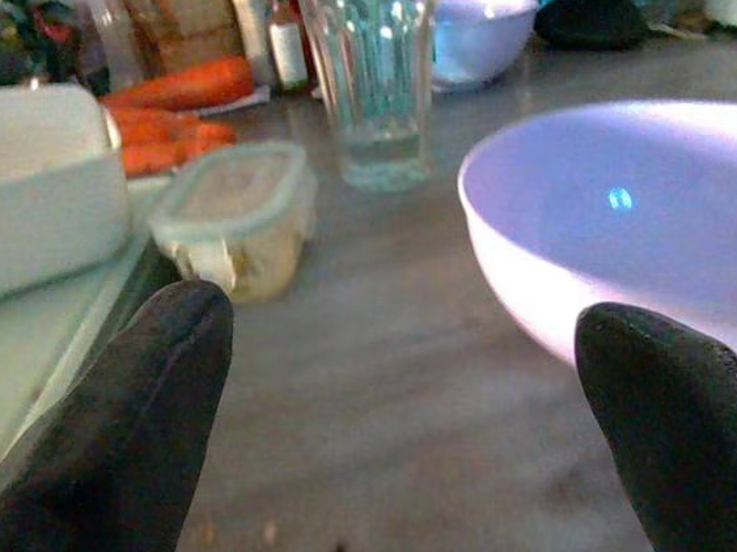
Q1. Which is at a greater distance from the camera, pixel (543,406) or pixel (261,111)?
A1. Pixel (261,111).

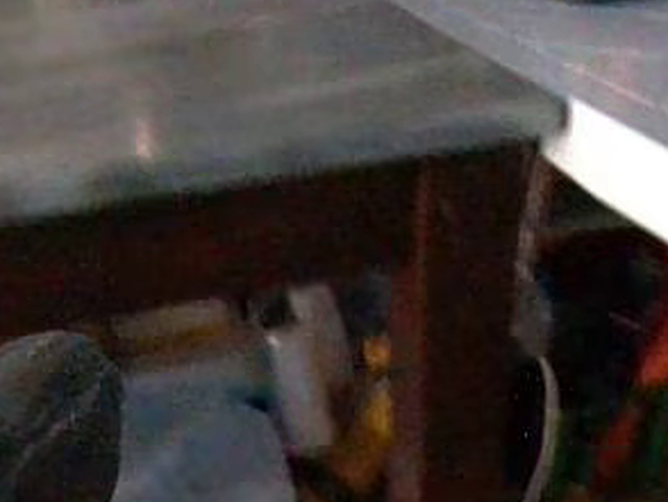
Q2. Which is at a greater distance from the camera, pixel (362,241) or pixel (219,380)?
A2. Pixel (219,380).

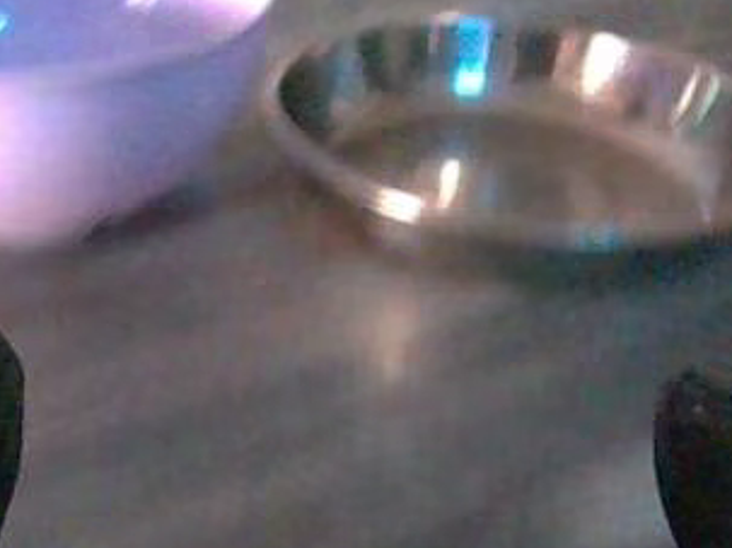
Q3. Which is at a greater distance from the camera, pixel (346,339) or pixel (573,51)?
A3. Pixel (573,51).

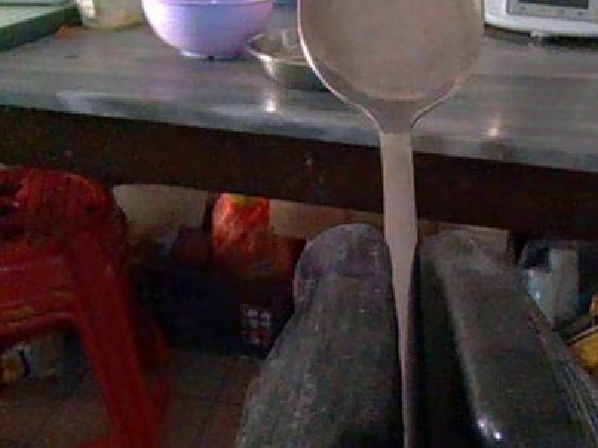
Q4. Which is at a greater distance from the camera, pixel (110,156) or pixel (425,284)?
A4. Pixel (110,156).

